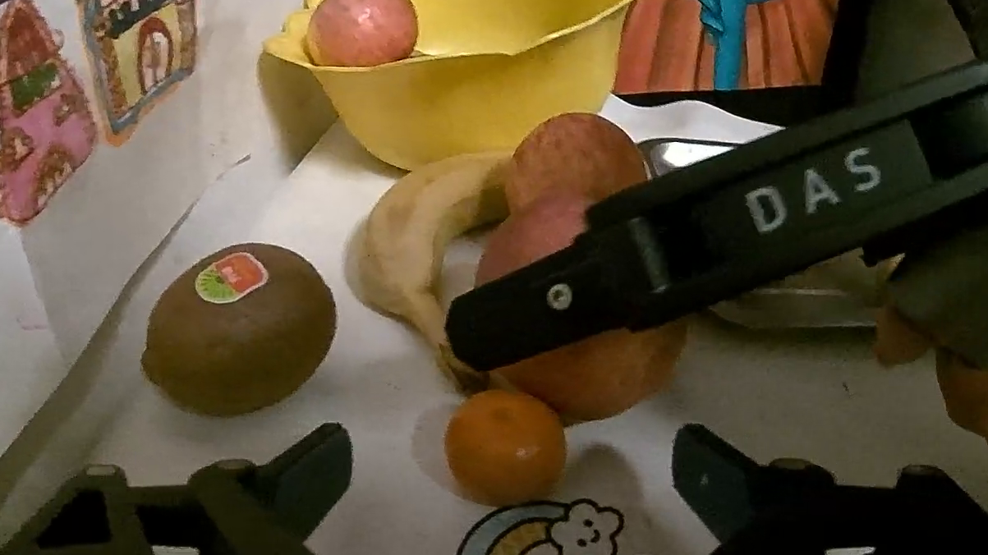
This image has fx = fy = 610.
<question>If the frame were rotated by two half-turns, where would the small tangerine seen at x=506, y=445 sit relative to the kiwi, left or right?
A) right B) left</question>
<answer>A</answer>
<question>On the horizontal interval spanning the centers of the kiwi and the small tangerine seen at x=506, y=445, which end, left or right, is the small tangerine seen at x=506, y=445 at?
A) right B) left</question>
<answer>A</answer>
